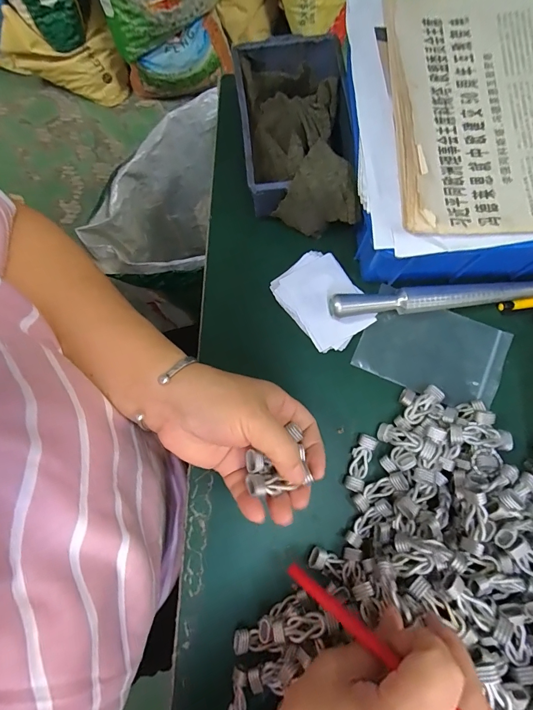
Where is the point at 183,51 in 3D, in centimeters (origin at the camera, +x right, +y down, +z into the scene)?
(-24.7, -90.9, 107.8)

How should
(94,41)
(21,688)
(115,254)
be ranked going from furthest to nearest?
(94,41)
(115,254)
(21,688)

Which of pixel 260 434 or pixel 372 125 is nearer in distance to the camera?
pixel 260 434

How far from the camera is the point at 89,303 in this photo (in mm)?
244

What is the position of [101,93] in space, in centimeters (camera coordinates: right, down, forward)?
(-59.3, -94.2, 129.4)

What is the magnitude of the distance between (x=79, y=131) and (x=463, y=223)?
1.57 metres

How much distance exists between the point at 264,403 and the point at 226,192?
0.709 feet

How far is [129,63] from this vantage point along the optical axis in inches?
46.01

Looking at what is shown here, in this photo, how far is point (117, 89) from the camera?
1286 mm

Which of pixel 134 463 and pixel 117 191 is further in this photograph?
pixel 117 191

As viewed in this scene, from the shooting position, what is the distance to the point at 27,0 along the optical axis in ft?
3.82

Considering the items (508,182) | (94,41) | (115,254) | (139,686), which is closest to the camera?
(508,182)

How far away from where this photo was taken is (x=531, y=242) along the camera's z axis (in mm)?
245

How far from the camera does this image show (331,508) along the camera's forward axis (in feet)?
0.98

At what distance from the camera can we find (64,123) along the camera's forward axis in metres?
1.35

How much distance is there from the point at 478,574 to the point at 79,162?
5.087 ft

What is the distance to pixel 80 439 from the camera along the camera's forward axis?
0.20 m

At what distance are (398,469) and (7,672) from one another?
0.26 meters

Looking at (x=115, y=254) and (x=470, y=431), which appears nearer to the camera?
(x=470, y=431)

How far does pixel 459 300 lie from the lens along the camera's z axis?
0.31 m

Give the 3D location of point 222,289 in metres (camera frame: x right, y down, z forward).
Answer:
(-0.050, -0.074, 0.408)

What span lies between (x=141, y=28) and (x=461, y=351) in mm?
1285

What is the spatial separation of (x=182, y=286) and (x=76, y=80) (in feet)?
4.22
